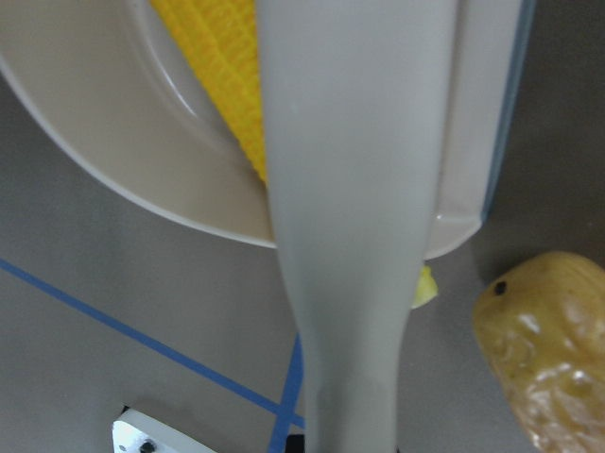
**Question:** What is the distance between the camera and the spot at (340, 340)?
**Answer:** around 127 mm

**Question:** how much deeper in the frame is the spot at (135, 382) than the spot at (230, 228)
**Answer:** around 171 mm

**Question:** Tell me: the spot at (39, 216) or the spot at (570, 197), which is nearer the camera?
**Answer:** the spot at (570, 197)

**Question:** In this picture, how far from the camera is the spot at (111, 277)?
**Answer:** around 293 mm

**Question:** What's the distance from my viewpoint to the spot at (86, 271)?
**Answer:** around 301 mm

**Question:** Can you estimate how far the spot at (230, 228) is from the spot at (111, 277)?
**Answer:** around 170 mm

